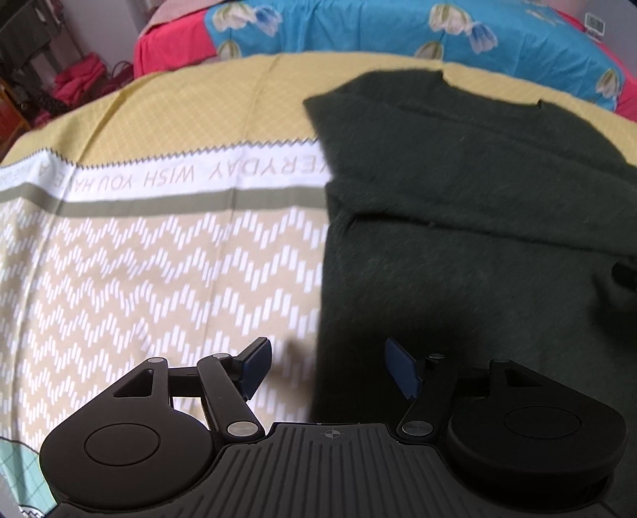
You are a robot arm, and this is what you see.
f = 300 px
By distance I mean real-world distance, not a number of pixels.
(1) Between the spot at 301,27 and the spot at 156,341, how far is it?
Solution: I get 30 inches.
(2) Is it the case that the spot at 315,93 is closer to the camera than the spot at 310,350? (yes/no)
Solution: no
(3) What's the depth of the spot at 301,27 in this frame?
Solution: The depth is 22 inches.
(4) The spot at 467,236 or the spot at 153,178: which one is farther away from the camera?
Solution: My answer is the spot at 153,178.
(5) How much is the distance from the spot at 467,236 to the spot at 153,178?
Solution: It comes to 12 inches.
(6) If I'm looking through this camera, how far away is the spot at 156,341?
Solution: The depth is 8 inches.
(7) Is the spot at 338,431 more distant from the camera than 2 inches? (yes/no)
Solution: yes
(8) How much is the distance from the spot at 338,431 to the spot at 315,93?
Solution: Estimated: 13 inches.
